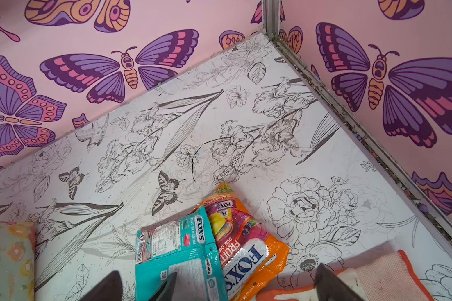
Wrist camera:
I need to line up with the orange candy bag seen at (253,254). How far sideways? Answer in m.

It comes to 0.054 metres to the right.

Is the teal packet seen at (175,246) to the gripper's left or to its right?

Looks like left.

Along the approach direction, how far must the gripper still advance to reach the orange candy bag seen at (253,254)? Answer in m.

Around 0.141 metres to go.

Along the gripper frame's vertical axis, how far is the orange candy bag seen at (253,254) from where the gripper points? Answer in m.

The gripper should go 0.145 metres down.

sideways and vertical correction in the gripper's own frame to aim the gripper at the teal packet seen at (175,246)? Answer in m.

Move the gripper 0.065 metres to the left and 0.156 metres down.

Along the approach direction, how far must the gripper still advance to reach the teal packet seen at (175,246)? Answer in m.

Approx. 0.168 metres.

